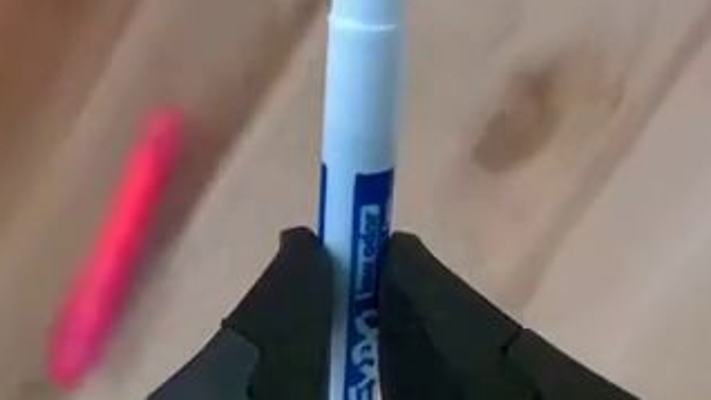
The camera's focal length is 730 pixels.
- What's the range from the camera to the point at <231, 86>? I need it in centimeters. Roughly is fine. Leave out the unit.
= 20
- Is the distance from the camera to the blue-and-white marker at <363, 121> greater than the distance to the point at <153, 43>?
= Nope
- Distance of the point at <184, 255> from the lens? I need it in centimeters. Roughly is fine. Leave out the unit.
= 21
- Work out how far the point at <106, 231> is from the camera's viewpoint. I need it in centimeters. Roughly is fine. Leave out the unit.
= 20
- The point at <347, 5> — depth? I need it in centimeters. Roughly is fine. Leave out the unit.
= 8
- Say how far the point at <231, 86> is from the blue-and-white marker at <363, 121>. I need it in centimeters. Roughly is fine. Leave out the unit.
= 12
